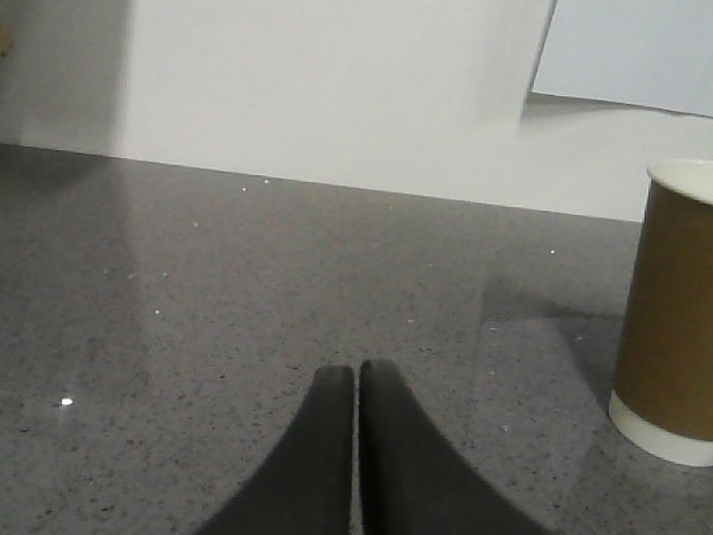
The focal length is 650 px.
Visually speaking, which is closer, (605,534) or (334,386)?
(334,386)

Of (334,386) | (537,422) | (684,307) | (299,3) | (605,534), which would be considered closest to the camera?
(334,386)

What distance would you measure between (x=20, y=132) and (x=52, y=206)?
18.2 centimetres

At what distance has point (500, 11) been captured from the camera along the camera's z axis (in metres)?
0.59

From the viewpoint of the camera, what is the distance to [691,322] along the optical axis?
0.29m

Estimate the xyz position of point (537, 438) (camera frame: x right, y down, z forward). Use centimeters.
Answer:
(8.3, 7.9, 30.5)

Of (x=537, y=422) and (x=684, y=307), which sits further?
(x=537, y=422)

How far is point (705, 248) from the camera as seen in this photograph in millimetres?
271

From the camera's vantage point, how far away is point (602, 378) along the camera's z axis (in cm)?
36.4

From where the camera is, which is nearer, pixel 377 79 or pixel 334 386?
pixel 334 386

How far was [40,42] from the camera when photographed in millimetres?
608

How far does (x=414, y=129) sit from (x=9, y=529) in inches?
19.47

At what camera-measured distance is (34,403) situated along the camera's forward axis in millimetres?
292

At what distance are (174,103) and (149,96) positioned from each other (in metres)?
0.03

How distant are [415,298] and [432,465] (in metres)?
0.35

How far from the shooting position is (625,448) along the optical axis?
307 millimetres

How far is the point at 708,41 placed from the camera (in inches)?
22.99

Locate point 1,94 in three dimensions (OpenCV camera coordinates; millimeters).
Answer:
(-345, -169, 627)

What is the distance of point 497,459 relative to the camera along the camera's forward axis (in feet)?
0.94

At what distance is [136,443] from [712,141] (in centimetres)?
59.0

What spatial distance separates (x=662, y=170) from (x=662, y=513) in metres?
0.15

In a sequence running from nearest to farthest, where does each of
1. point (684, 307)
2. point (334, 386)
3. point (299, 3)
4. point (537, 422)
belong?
point (334, 386) < point (684, 307) < point (537, 422) < point (299, 3)

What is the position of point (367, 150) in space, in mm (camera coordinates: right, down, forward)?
(11, -116, 641)
